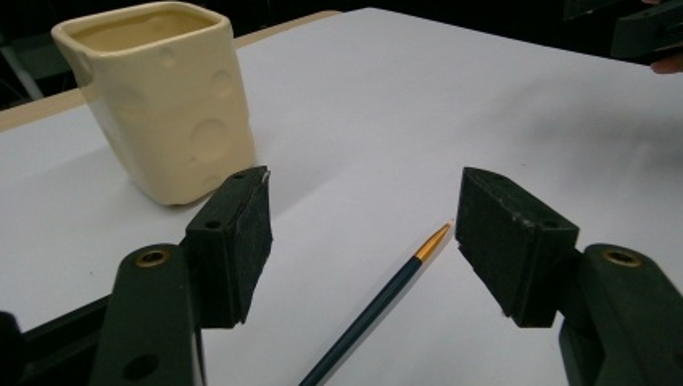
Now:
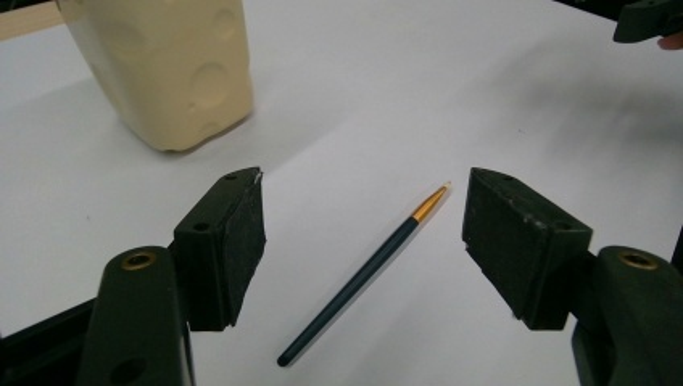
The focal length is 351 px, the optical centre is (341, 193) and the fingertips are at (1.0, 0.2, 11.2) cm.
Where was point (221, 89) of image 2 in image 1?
[221, 143]
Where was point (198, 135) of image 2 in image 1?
[202, 188]
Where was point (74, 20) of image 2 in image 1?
[94, 100]
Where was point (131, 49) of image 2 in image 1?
[135, 108]
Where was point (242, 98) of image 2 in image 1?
[243, 152]
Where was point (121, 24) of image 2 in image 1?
[127, 89]
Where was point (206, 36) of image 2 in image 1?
[205, 94]
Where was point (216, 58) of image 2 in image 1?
[215, 115]
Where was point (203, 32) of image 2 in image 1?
[202, 92]
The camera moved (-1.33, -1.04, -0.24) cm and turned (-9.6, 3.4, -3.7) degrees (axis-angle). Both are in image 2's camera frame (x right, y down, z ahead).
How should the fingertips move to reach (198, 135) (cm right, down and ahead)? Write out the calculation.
Same point in image 1: (202, 188)
Lens distortion: small
Without the rotation = (202, 188) rotated by (9.6, -3.4, 3.7) degrees = (177, 117)
Parallax in x = 177 - 198 = -21 px
Pixels from centre = 177 - 341 = -164 px
Depth = (focal length · move right - pixels from centre · move ahead) / parallax = (351 · (-1.33) - (-164) · (-0.24)) / (-21) = (-466.83 - 39.36) / (-21) = -506.19 / (-21) = 24.1 cm
Right of the camera = (x - centre x) · depth / focal length = (198 - 341) · 24.1 / 351 = -9.8 cm
Down from the camera = (y - centre y) · depth / focal length = (135 - 193) · 24.1 / 351 = -4.0 cm
Offset = (right, down, depth) - fingertips = (-9.8, -4.0, 24.1) - (1.0, 0.2, 11.2) = (-10.8, -4.2, 12.9) cm
Would closing now pinch that exact spot? no
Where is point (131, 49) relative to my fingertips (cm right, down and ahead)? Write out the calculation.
Same point in image 1: (135, 108)
Lens distortion: small
Without the rotation = (135, 108) rotated by (9.6, -3.4, 3.7) degrees = (100, 22)
Parallax in x = 100 - 131 = -31 px
Pixels from centre = 100 - 341 = -241 px
Depth = (focal length · move right - pixels from centre · move ahead) / parallax = (351 · (-1.33) - (-241) · (-0.24)) / (-31) = (-466.83 - 57.84) / (-31) = -524.67 / (-31) = 16.9 cm
Right of the camera = (x - centre x) · depth / focal length = (131 - 341) · 16.9 / 351 = -10.1 cm
Down from the camera = (y - centre y) · depth / focal length = (49 - 193) · 16.9 / 351 = -6.9 cm
Offset = (right, down, depth) - fingertips = (-10.1, -6.9, 16.9) - (1.0, 0.2, 11.2) = (-11.1, -7.1, 5.7) cm
Would closing now pinch that exact spot? no
